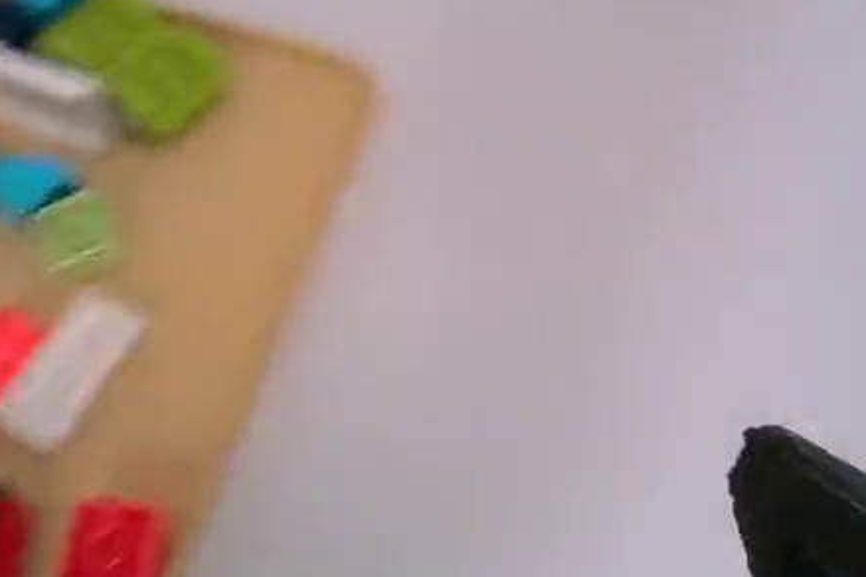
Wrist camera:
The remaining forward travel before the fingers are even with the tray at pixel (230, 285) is twenty-three centimetres.
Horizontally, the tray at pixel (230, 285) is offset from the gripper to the left.
